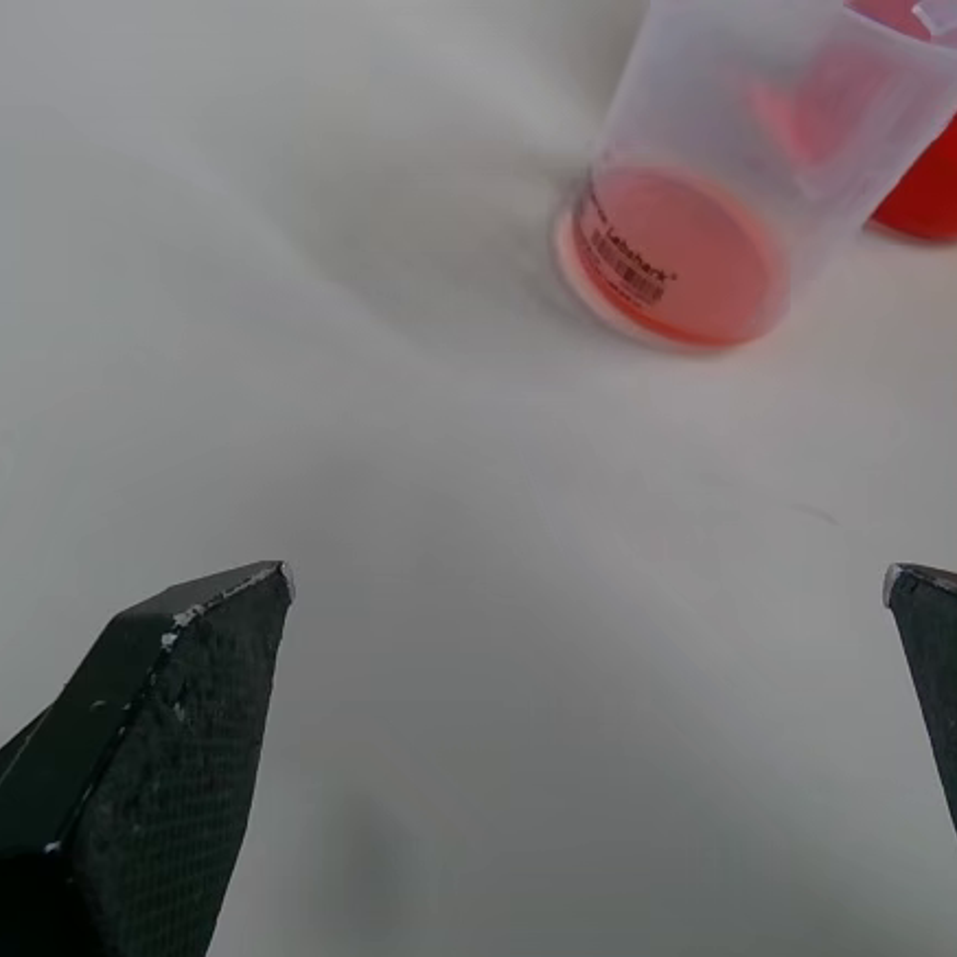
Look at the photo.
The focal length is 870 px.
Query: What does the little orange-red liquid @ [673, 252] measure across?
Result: 0.036 meters.
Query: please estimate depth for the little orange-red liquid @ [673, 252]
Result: 0.196 meters.
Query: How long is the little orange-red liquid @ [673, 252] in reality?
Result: 0.056 meters.
